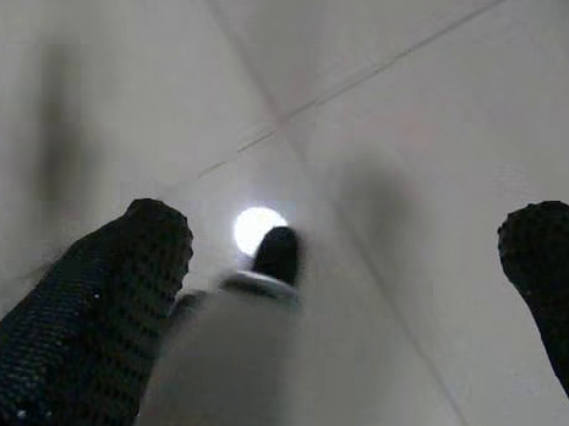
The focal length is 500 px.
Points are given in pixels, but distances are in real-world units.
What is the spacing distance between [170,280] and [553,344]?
0.068 m

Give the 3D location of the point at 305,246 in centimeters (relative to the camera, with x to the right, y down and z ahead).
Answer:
(2.7, 4.2, 63.7)

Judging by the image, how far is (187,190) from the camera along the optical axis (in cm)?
64.3

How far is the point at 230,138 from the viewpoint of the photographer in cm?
63.6

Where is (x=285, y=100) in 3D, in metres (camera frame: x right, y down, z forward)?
(0.002, -0.144, 0.628)

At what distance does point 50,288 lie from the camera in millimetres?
70

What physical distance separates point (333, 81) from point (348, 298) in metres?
0.277

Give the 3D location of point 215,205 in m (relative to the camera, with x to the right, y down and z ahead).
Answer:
(-0.087, -0.011, 0.641)

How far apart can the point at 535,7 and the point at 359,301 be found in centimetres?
44.6

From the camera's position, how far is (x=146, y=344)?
81 millimetres

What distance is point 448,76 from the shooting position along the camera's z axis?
2.003 feet

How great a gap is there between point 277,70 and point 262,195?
0.161 metres

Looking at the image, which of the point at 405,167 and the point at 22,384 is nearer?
the point at 22,384

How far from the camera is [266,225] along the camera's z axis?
2.101ft

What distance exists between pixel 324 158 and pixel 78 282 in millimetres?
570

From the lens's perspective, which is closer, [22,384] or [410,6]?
[22,384]

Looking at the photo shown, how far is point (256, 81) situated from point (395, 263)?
29.4 cm

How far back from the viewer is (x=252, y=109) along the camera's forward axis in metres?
0.632

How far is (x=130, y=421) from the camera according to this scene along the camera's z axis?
7.5 cm

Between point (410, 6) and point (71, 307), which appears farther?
point (410, 6)

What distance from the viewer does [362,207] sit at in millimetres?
630
